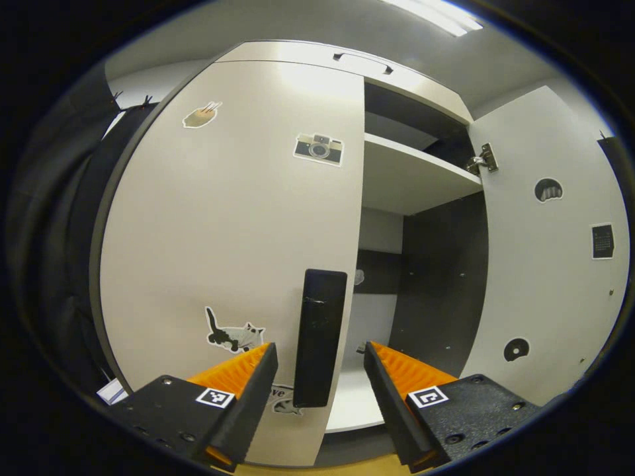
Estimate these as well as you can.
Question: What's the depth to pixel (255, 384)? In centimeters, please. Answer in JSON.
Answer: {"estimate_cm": 8.9}

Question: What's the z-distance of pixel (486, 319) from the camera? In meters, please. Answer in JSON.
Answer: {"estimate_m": 0.234}

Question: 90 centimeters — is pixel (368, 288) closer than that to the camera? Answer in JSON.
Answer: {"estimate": true}

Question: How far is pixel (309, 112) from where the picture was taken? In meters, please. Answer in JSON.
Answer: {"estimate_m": 0.214}

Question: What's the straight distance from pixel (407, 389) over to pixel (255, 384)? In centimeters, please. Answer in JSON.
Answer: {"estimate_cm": 8.3}

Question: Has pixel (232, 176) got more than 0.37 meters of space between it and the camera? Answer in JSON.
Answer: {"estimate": false}

